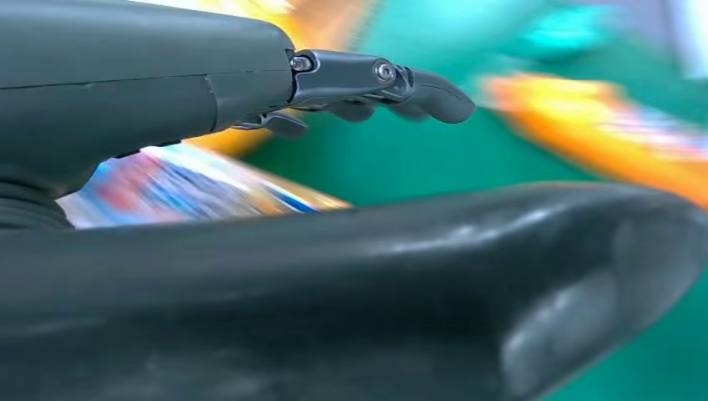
From the look of it, the spot at column 468, row 182 is 340 mm from the camera.
The distance from the camera to the spot at column 452, row 181 is 337 mm.
The direct distance between the spot at column 452, row 181 and the spot at column 468, row 182 works out to 17 mm.
